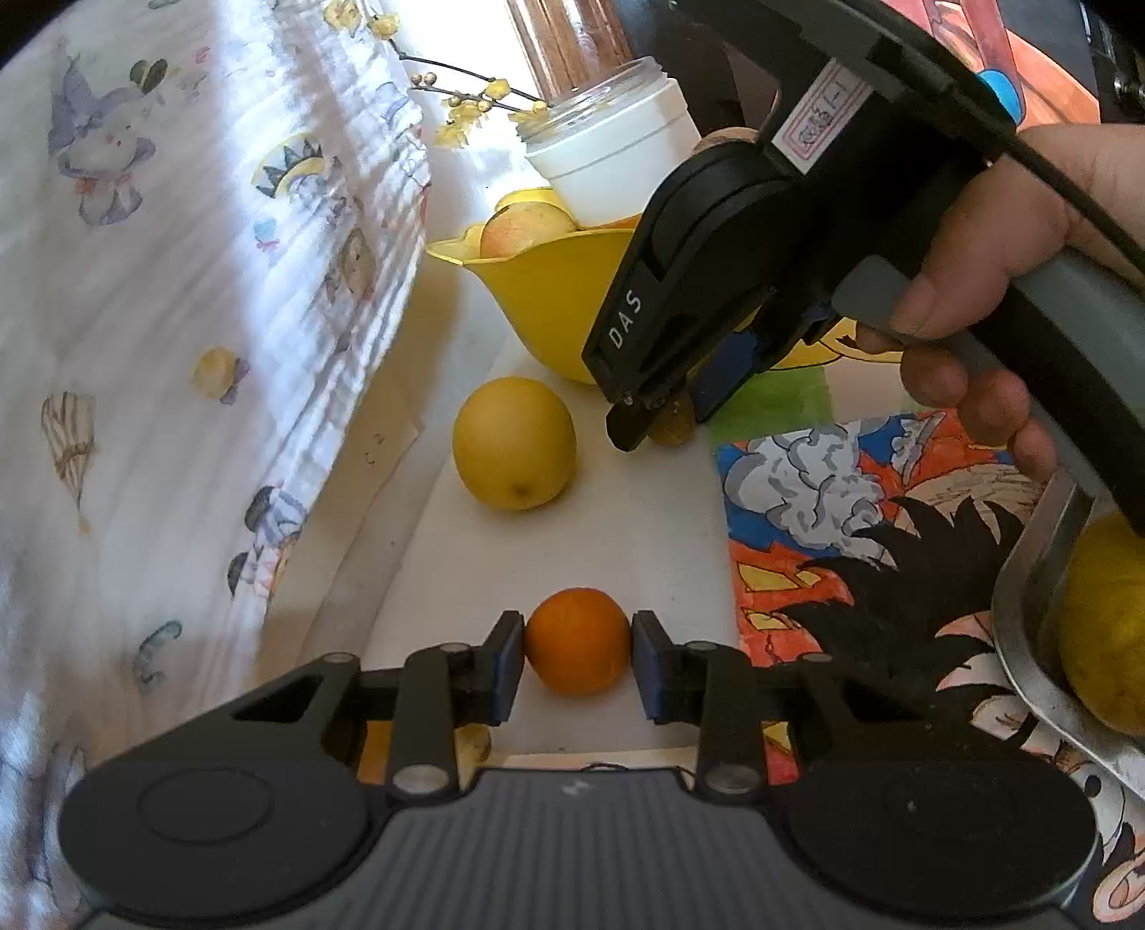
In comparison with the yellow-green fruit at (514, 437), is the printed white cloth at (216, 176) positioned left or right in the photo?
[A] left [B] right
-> [A] left
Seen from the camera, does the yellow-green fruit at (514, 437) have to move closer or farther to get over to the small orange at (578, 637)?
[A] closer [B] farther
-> [A] closer
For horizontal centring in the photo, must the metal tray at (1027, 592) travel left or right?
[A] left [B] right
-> [A] left
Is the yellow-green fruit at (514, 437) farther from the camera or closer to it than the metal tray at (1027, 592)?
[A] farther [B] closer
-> [A] farther
